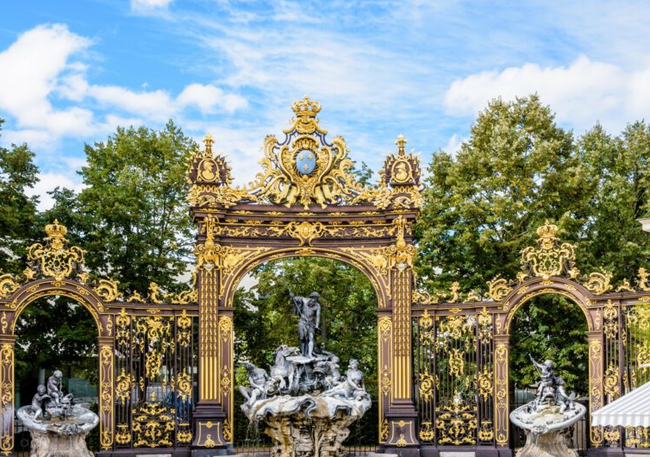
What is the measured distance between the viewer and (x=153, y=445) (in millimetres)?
21688

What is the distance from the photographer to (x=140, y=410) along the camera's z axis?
855 inches

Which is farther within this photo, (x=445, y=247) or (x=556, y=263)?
(x=445, y=247)

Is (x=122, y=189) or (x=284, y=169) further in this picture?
(x=122, y=189)

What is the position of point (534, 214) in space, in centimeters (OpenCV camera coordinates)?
(581, -39, 2921)

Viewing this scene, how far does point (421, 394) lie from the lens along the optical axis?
22533 millimetres

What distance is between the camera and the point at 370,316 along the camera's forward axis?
3203 centimetres

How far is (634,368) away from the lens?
68.1 ft

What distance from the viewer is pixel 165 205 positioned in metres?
31.2

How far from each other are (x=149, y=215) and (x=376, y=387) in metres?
8.28

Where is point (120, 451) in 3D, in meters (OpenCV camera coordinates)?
(-4.20, 4.57, 21.35)

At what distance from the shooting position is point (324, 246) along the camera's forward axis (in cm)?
2310

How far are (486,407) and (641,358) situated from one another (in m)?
3.44

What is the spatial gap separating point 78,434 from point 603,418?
988cm

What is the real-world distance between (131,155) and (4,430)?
1280cm

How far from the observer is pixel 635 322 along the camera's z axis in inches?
817

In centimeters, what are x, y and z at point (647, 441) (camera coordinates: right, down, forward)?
(613, 405, 1995)

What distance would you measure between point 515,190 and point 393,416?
31.6ft

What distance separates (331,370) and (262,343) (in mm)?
9799

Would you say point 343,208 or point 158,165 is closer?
point 343,208

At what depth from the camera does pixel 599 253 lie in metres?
30.2
